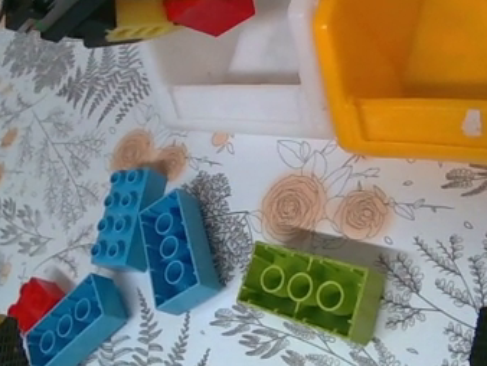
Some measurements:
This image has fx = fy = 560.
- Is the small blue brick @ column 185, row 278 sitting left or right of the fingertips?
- left
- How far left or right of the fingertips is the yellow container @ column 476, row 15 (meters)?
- 0.123 m right
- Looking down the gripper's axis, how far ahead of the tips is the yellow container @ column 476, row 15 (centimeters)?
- 21.9 cm
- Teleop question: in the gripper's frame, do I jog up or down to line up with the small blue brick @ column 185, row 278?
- down
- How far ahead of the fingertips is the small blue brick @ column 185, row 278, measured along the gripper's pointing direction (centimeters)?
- 17.3 cm
